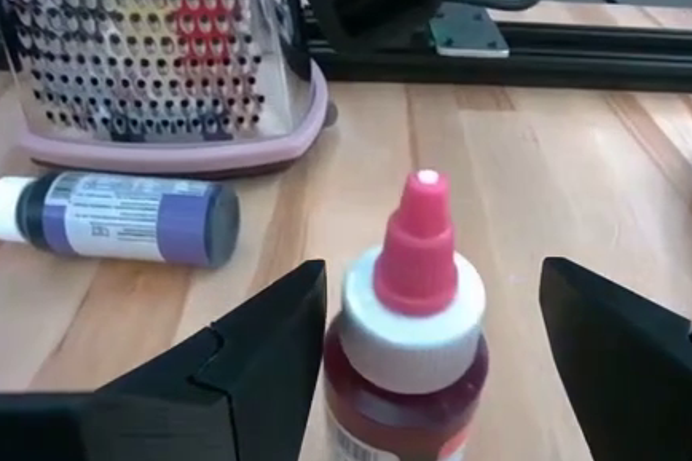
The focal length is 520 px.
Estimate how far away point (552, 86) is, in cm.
37.2
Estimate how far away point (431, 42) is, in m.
0.36
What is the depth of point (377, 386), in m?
0.09
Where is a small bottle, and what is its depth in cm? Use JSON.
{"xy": [98, 216], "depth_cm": 20.5}
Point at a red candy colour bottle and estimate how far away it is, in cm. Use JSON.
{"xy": [405, 340], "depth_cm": 8.7}
